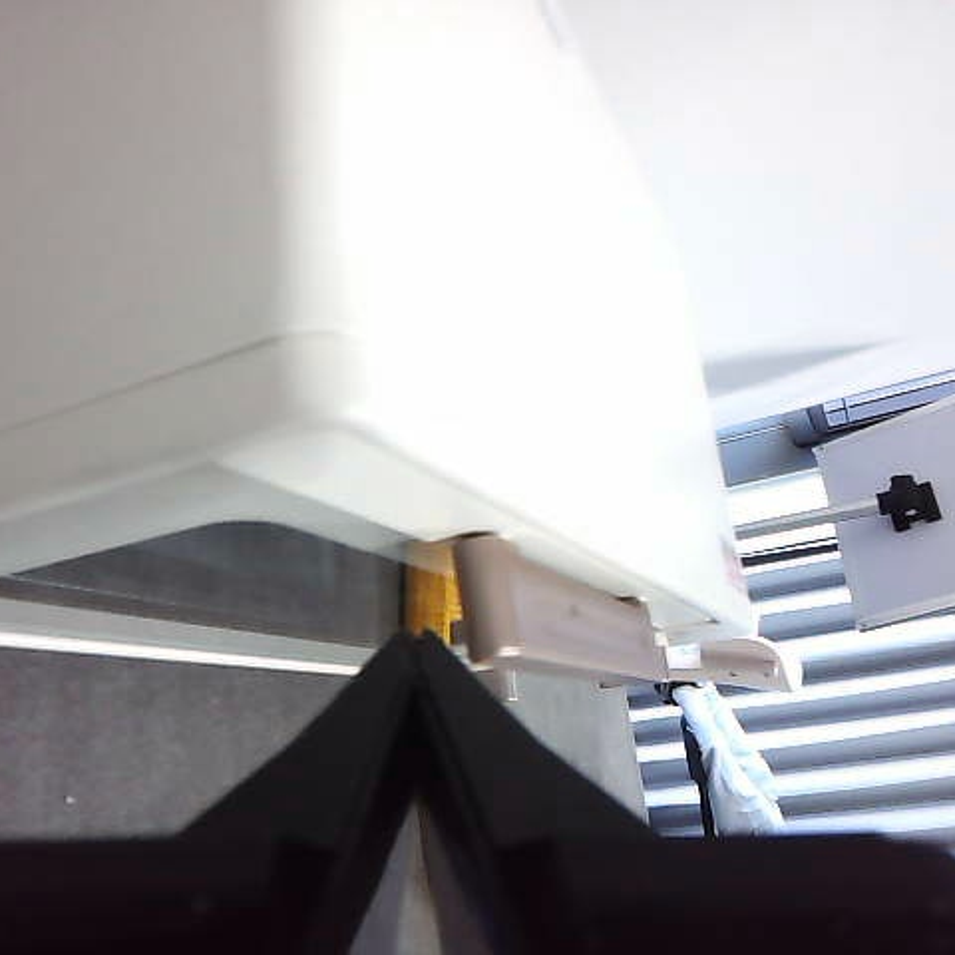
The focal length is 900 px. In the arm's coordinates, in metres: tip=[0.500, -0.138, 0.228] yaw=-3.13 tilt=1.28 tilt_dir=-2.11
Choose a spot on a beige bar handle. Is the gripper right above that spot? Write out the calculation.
Beige bar handle: at (560, 625)
Going straight down, the gripper lands at: (395, 701)
Error right in the picture ≈ 0.087 m
Error up in the picture ≈ 0.048 m
Picture right, in the arm's axes = (cos(yaw), sin(yaw)) = (cos(-3.13), sin(-3.13)) = (-1.000, -0.012)
Picture up, in the arm's axes = (-sin(yaw), cos(yaw)) = (0.012, -1.000)
Move = error right * picture right + error up * picture up = 0.087 * (-1.000, -0.012) + 0.048 * (0.012, -1.000) = (-0.086, -0.049) m
New position = tip + move = (0.500, -0.138) + (-0.086, -0.049) = (0.414, -0.187) m
Distance to move = sqrt((-0.086)^2 + (-0.049)^2) = 0.099 m
Lined up (within 0.02 m)? 0.099 >= 0.02, so no
